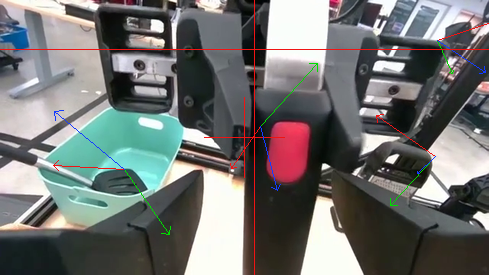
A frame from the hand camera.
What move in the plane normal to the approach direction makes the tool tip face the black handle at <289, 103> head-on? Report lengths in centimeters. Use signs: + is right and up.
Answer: [0.2, 4.1]
